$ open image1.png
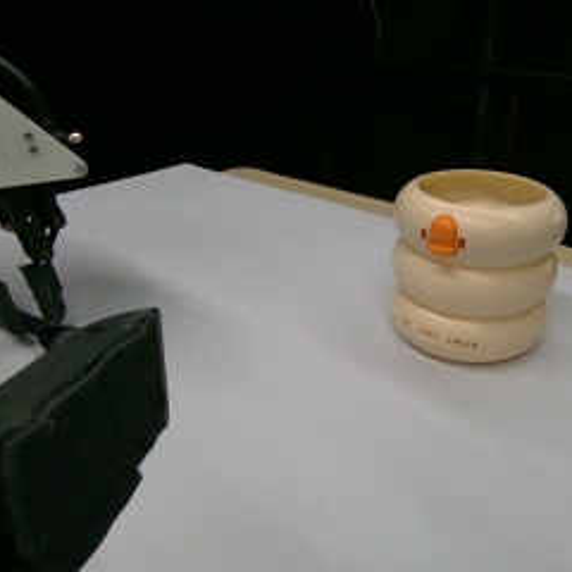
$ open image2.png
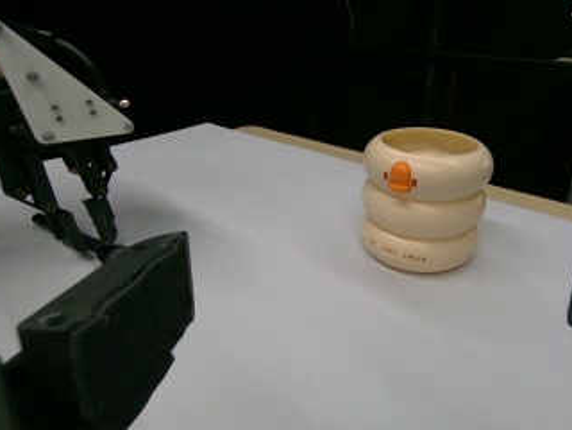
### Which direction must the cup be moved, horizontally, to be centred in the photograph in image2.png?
left

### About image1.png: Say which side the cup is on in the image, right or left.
right

